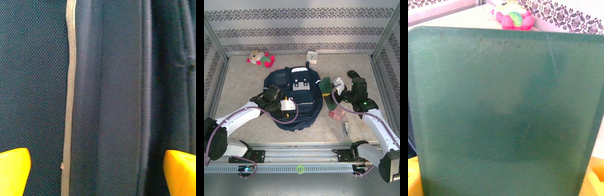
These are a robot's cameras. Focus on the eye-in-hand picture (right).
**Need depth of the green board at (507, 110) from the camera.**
5.7 centimeters

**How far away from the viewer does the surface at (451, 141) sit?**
6.0 centimeters

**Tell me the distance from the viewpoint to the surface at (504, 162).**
6.3 centimeters

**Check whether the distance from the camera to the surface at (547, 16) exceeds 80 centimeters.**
no

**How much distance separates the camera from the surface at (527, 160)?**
6.3 centimeters

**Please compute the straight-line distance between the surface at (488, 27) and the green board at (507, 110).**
64.6 centimeters

